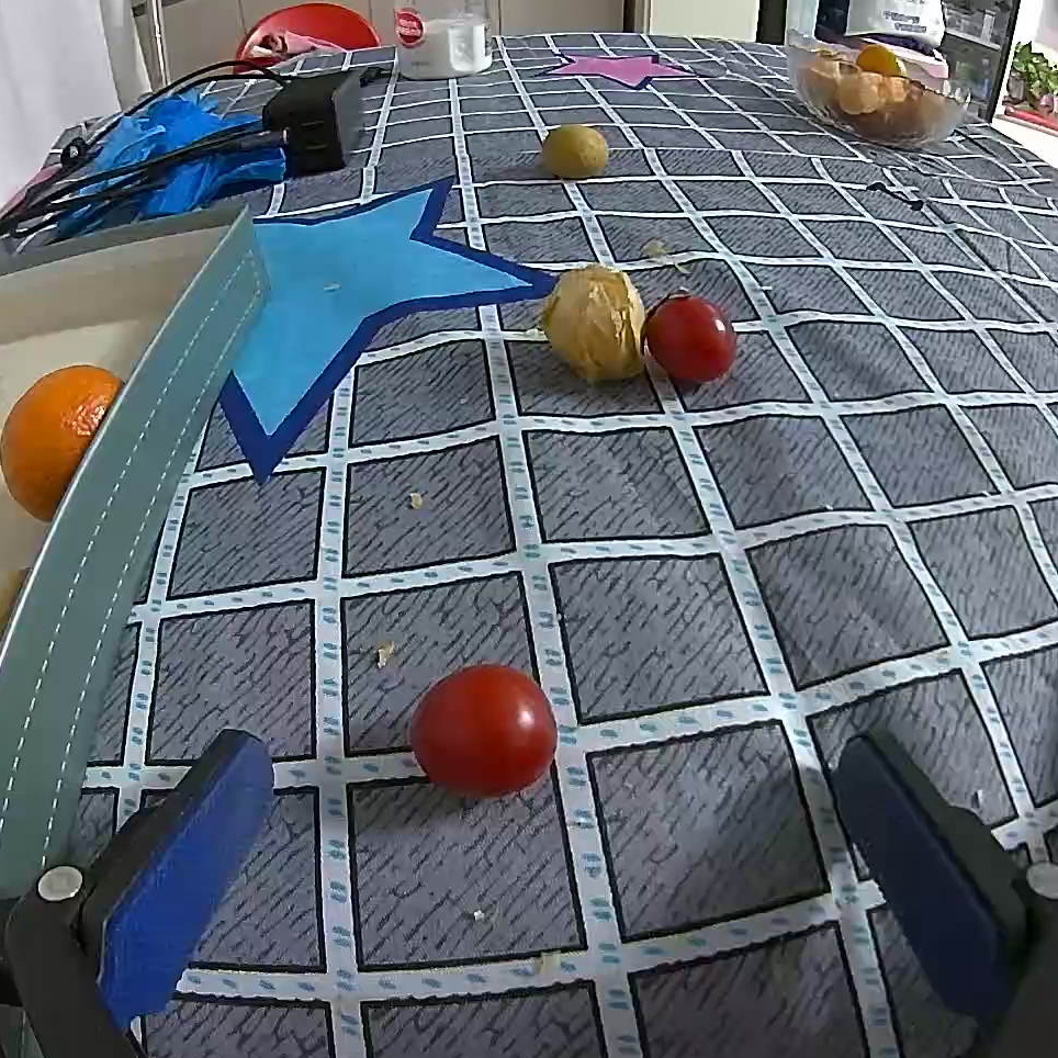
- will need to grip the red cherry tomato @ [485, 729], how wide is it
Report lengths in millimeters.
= 23
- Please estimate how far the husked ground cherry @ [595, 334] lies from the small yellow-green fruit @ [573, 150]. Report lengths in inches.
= 5.5
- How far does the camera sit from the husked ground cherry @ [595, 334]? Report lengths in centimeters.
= 15.8
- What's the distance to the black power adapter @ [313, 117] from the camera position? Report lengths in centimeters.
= 25.0
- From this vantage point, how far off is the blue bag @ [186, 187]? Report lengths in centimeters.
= 24.5
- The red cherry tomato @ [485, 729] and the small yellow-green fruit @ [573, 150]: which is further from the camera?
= small yellow-green fruit
